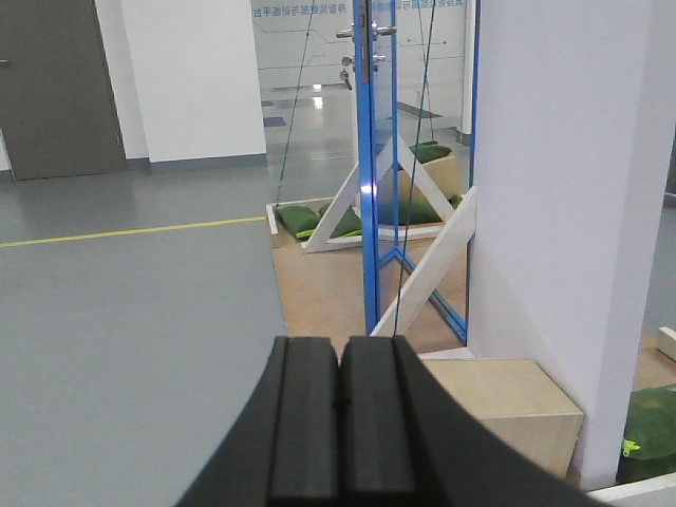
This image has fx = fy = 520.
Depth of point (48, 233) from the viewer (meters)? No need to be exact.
3.22 meters
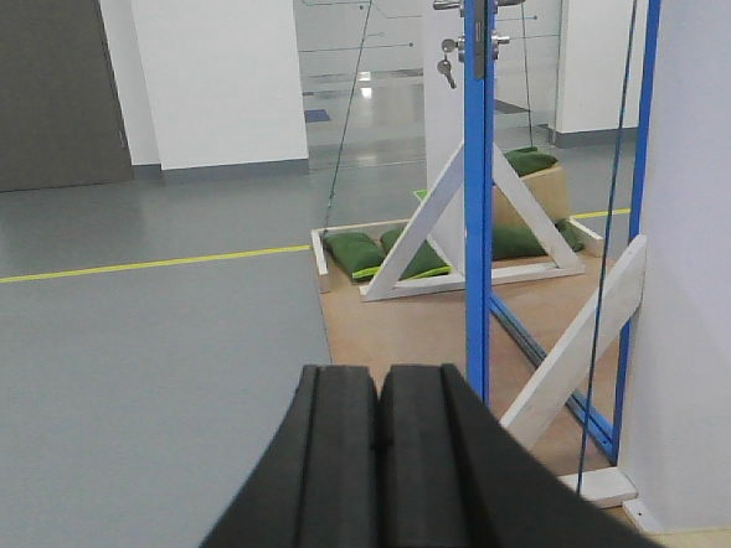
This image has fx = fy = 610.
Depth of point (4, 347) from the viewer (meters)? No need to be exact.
2.20 meters
